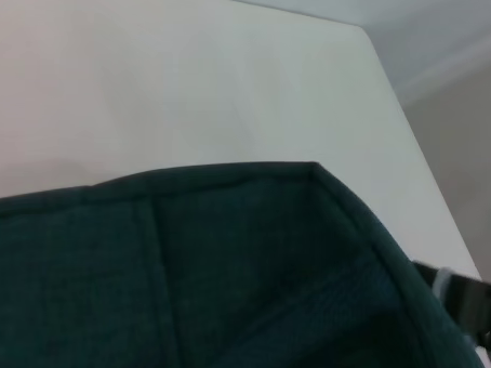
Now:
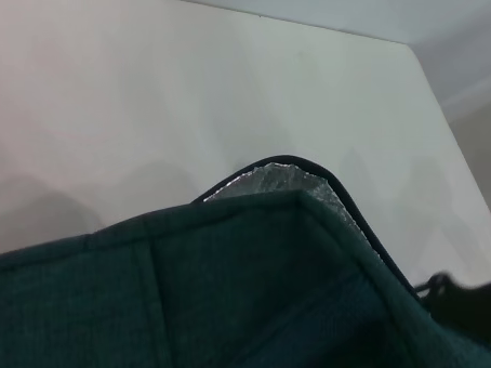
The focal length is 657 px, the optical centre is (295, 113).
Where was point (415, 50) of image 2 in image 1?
[368, 32]
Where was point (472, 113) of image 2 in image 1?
[426, 95]
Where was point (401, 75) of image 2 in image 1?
[353, 58]
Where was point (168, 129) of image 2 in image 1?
[96, 117]
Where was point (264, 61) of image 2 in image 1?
[206, 43]
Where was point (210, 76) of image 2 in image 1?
[145, 59]
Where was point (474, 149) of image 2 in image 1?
[428, 132]
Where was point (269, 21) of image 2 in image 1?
[213, 0]
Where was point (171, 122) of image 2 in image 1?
[100, 109]
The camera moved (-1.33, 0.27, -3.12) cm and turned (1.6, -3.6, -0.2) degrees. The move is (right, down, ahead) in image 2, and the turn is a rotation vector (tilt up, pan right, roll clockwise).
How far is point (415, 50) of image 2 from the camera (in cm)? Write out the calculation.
Same point in image 1: (368, 32)
Lens distortion: small
With the camera's turn undone = (368, 32) rotated by (-1.6, 3.6, 0.2) degrees = (410, 50)
Shift in x = 410 - 415 = -5 px, too small to triangulate
Depth by eye ≈ 100.2 cm
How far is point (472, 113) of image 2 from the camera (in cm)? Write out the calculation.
Same point in image 1: (426, 95)
Lens distortion: small
With the camera's turn undone = (426, 95) rotated by (-1.6, 3.6, 0.2) degrees = (470, 114)
Shift in x = 470 - 472 = -2 px, too small to triangulate
Depth by eye ≈ 163.7 cm
